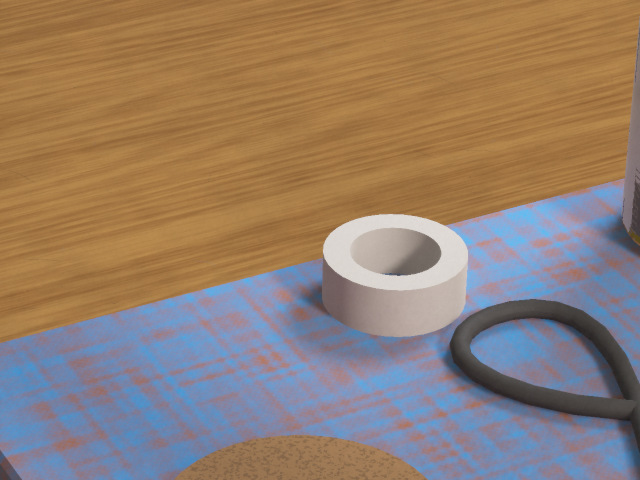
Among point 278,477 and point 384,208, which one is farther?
point 384,208

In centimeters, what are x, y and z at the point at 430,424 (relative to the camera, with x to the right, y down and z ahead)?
(3.6, 6.1, 89.5)

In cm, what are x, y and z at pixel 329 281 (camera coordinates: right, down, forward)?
(0.3, 1.4, 94.5)

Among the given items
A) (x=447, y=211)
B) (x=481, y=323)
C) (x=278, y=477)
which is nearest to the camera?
(x=278, y=477)

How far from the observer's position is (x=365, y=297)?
3.063ft

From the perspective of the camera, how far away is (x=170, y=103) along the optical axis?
2.361 m

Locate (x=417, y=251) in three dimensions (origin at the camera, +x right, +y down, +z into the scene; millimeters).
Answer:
(35, 4, 967)

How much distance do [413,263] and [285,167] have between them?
130.4cm

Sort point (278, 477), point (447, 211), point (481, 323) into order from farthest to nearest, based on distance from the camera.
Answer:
point (447, 211), point (481, 323), point (278, 477)

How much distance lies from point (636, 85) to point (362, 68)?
4.796 ft

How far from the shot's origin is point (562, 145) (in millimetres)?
2313

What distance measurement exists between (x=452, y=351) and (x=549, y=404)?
43 mm

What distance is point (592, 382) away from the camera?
0.918 m

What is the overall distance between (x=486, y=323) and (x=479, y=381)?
1.34 inches

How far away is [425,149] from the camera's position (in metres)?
2.302

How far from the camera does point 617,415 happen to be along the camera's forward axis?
89.6 centimetres

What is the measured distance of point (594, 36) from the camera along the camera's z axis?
2488 millimetres

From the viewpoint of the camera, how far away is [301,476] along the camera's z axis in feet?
2.829

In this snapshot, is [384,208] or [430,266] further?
[384,208]

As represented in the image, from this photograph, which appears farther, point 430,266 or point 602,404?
point 430,266

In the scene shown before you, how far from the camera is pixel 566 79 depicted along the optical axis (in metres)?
2.415

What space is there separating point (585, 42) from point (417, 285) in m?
1.571

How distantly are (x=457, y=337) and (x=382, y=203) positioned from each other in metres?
1.298
